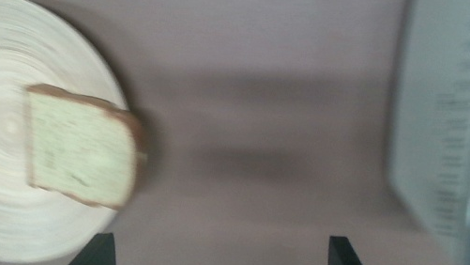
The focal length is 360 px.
<question>How far forward of the tool tip is the plate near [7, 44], along the tool axis, in centimeters? Number only.</question>
<answer>23.5</answer>
<question>With depth held fixed, what translation aligns the gripper with the bread, in centimeters?</question>
<answer>15.5 to the left / 0.6 up</answer>
<question>Tell me how to nudge the arm so it's aiming right at the plate. Measure in centimeters.</question>
<answer>24.3 to the left / 10.5 up</answer>
